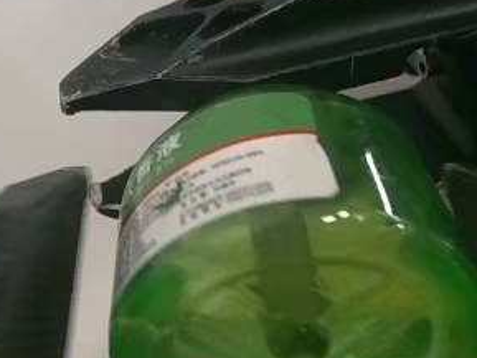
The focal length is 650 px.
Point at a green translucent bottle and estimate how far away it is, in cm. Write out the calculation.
Position in the image: (301, 309)
Edges: (111, 357), (443, 203)
Apparent span = √((443 - 111)² + (357 - 203)²) = 366 px
Real span ≈ 4.7 cm
Depth = focal length · real span / apparent span = 650 · 4.7 / 366 = 8.3 cm
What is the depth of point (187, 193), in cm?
8.1
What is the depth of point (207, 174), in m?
0.082
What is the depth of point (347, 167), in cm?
7.9
